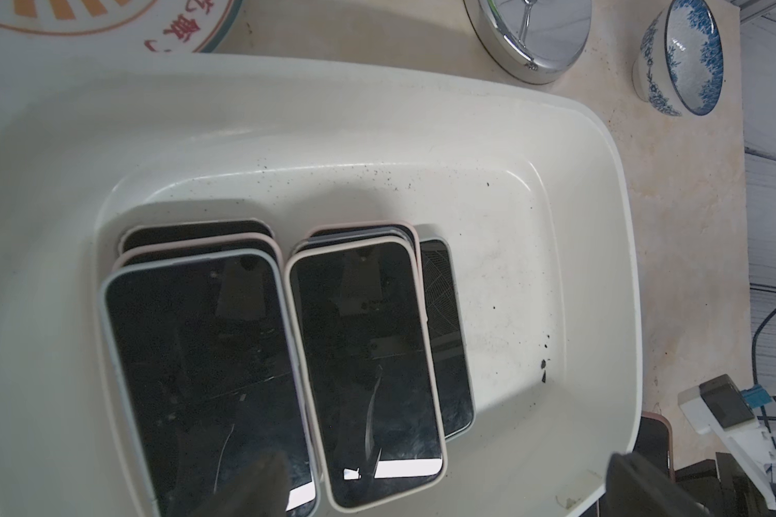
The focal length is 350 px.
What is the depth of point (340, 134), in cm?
22.1
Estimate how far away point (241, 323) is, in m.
0.179
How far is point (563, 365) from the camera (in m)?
0.340
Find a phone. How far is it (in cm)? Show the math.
Location: (354, 301)
Edge pixels: (344, 243), (394, 498)
Size in the image = sqrt((394 - 344)**2 + (498 - 243)**2) = 260 px
Real size ~ 14.9 cm
Depth = focal length * real size / size in the image = 350 * 14.9 / 260 = 20.1 cm
